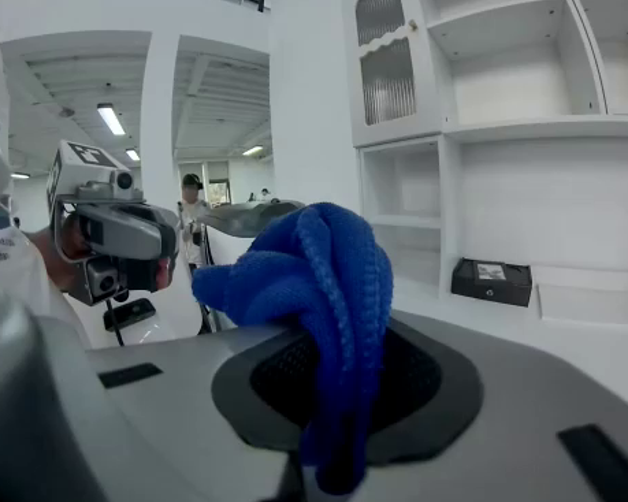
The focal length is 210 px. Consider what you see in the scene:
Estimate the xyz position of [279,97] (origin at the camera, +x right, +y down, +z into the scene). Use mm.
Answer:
(-304, -1131, 1302)

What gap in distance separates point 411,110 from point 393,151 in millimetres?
164

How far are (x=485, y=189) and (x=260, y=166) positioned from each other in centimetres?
521.1

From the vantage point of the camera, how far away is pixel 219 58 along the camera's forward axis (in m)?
1.275

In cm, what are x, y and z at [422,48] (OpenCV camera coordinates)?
(26.3, -51.9, 32.4)

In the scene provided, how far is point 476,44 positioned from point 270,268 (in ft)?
2.694

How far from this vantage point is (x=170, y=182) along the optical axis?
117.6 centimetres

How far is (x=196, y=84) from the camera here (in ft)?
5.625

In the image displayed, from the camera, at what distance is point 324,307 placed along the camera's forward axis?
7.7 centimetres

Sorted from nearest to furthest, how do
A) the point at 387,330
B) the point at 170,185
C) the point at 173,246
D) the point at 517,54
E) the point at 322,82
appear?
the point at 387,330 → the point at 173,246 → the point at 517,54 → the point at 322,82 → the point at 170,185

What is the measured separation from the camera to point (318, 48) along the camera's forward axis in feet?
2.899

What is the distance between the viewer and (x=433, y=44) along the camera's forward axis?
321 mm

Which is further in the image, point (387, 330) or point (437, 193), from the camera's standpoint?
point (437, 193)

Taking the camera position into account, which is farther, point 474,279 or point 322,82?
point 322,82

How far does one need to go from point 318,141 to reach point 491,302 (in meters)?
1.159

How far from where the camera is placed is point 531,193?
402 millimetres

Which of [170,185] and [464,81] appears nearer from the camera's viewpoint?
[464,81]

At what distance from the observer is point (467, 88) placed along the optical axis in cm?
43.7

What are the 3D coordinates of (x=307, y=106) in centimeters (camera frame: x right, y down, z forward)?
(-7.4, -90.0, 110.4)

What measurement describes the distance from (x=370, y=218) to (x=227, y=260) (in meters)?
0.603

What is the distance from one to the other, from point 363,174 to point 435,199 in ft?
0.983

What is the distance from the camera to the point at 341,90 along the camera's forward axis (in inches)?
34.16

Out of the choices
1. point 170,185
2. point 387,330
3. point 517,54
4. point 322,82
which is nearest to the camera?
point 387,330
